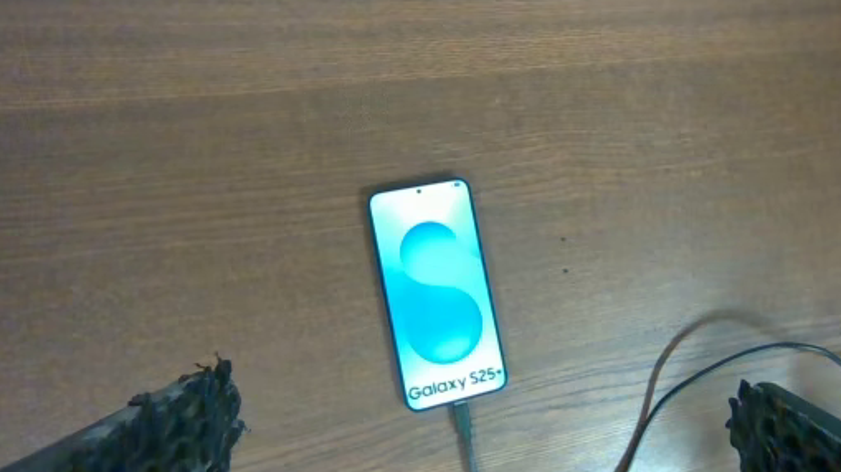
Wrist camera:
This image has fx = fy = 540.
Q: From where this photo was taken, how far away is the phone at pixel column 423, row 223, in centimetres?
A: approximately 38.6cm
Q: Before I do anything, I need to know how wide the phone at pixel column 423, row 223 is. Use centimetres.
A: approximately 7.3cm
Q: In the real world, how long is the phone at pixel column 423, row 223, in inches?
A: approximately 6.1in
